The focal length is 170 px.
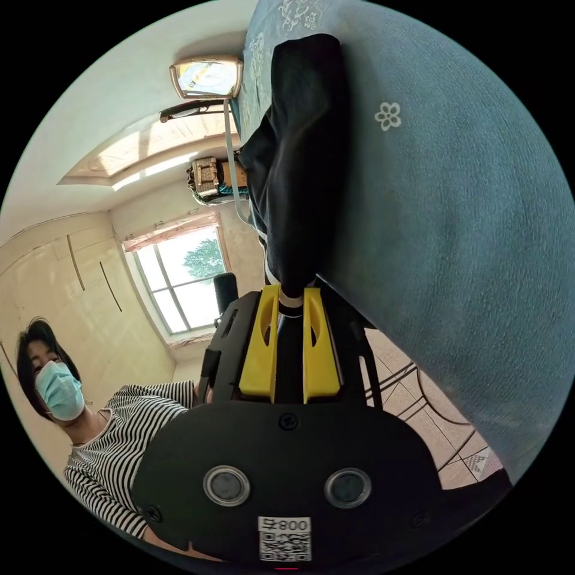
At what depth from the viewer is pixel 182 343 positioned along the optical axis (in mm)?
4807

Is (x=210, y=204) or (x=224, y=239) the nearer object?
(x=210, y=204)

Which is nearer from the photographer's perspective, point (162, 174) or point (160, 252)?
point (162, 174)

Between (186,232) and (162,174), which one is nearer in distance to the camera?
(162,174)

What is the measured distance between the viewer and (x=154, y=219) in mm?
2998

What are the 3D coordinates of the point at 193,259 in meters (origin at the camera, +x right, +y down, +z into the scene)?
(-2.554, -0.852, 3.989)

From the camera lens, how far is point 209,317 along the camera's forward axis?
5.04m

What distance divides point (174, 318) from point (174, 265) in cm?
190.5

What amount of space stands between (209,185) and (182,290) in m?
3.21

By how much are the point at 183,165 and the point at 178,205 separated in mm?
1135

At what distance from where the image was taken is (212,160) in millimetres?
2151

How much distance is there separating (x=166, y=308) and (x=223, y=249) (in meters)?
2.82

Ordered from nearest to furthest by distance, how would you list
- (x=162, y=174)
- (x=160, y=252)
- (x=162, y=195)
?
(x=162, y=174)
(x=162, y=195)
(x=160, y=252)

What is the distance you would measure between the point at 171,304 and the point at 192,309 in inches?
27.66

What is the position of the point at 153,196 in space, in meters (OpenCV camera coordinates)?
(-3.164, -2.203, 2.723)

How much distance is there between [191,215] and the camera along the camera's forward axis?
10.709 feet

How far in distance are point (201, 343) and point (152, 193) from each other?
4.60 metres

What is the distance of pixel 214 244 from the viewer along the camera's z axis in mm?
3927

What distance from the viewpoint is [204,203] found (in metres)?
2.75

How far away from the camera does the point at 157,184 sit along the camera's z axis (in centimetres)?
255.1

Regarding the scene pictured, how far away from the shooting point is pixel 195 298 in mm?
4598

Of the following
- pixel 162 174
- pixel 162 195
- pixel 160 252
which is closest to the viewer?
pixel 162 174

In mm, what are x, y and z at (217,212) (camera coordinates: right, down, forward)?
(-1673, -1834, 3429)
